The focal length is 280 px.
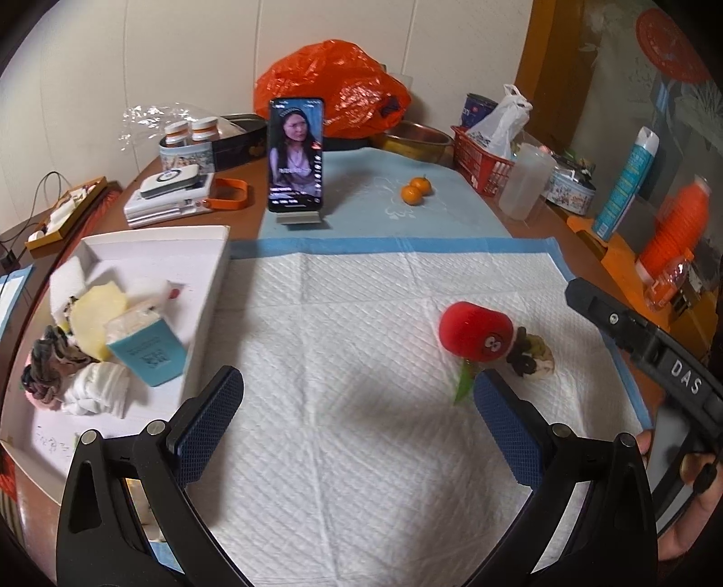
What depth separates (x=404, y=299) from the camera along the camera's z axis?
0.291 meters

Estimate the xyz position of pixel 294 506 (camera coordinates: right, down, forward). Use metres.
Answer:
(-0.044, 0.147, 0.149)

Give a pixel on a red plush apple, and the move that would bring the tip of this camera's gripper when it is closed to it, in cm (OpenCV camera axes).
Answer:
(476,332), offset (9.2, -0.6, 7.1)

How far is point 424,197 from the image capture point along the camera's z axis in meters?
0.458

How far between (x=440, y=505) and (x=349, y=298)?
210mm

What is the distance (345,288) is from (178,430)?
237mm

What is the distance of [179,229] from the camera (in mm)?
269

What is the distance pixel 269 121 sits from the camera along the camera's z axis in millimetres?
300

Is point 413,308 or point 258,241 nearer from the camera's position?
point 413,308

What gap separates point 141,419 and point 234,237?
24.2 centimetres

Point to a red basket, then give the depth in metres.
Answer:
[486,160], 0.456 metres

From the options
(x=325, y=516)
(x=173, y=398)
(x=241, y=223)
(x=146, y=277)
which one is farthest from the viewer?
(x=241, y=223)

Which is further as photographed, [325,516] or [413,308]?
[413,308]

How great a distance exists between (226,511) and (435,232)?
40.8 centimetres

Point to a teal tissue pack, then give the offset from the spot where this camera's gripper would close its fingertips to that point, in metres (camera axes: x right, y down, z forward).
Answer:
(149, 350), offset (-0.149, 0.005, 0.025)

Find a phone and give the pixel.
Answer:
[296, 156]

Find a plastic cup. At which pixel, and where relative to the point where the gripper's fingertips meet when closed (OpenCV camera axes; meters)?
(524, 180), offset (0.293, -0.237, 0.267)

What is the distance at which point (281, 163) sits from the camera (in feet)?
1.067

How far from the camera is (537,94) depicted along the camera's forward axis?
543mm

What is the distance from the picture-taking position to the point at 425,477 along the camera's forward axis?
6.81 inches

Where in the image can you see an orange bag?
[329, 97]

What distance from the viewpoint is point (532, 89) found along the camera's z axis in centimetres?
54.5

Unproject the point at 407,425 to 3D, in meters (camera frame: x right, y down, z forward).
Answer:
(0.039, 0.104, 0.201)
